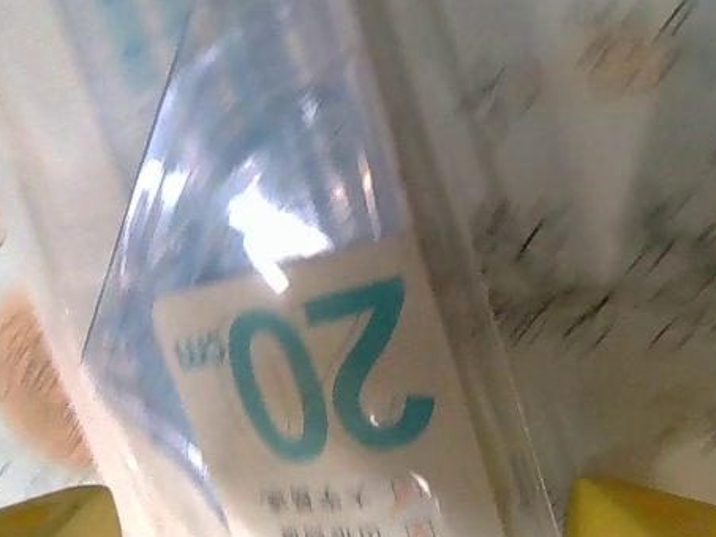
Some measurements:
- the spot at (318,231) camera range (cm): 9
- the spot at (399,327) to the spot at (195,187) straight line (cm): 4
- the spot at (318,231) to the spot at (13,10) dist (cm): 7
